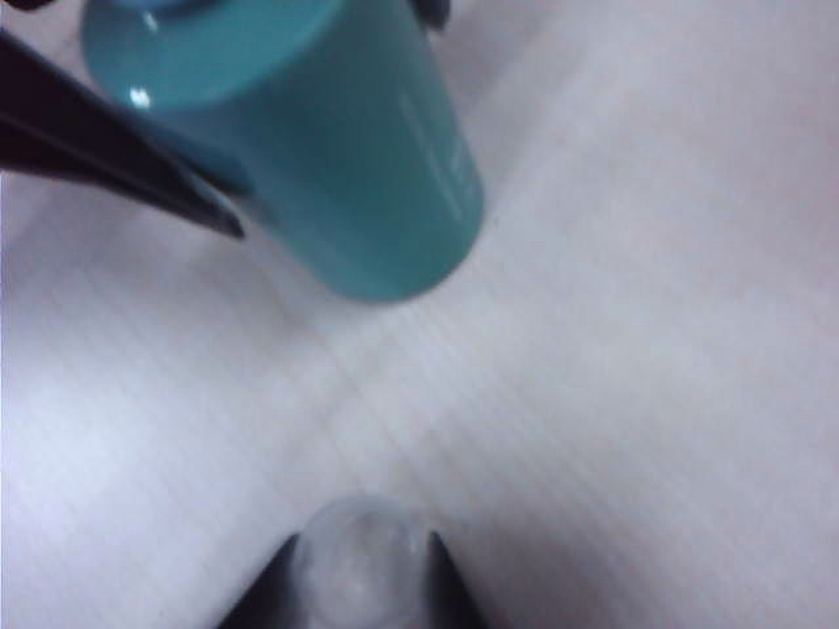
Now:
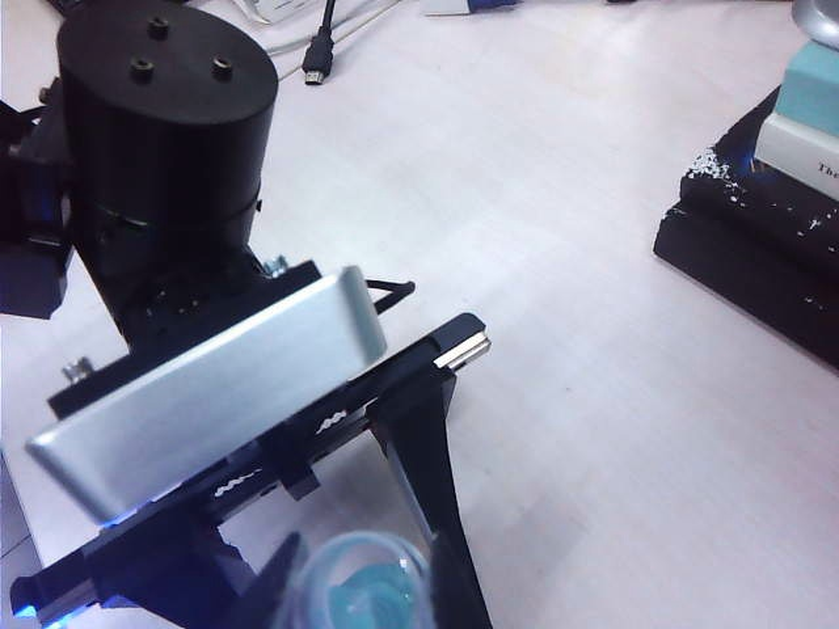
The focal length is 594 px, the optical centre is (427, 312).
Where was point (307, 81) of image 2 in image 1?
out of view
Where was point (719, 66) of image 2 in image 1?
out of view
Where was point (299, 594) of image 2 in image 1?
on the gripper
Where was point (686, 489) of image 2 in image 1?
[756, 51]
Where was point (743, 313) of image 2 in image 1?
out of view
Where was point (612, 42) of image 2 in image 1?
out of view
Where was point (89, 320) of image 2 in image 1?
out of view
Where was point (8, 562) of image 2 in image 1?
out of view
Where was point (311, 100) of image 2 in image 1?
out of view
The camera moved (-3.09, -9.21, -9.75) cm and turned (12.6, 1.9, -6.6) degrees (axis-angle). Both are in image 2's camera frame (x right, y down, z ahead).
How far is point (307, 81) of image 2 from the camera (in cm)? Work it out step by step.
Match in image 1: out of view, so can't triangulate
Depth ≈ 46.2 cm
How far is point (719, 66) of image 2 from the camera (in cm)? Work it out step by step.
Match in image 1: out of view, so can't triangulate
Depth ≈ 38.2 cm
